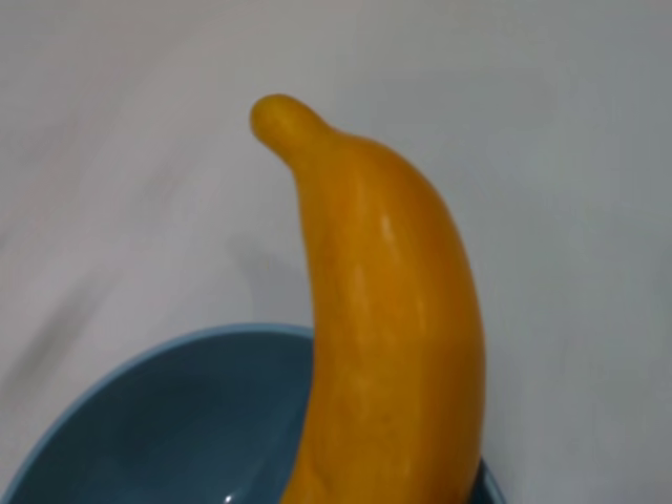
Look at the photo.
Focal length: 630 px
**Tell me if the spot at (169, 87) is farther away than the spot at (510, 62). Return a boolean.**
True

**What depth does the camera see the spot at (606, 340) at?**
238 mm

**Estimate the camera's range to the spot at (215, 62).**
375 mm

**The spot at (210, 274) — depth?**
299 mm

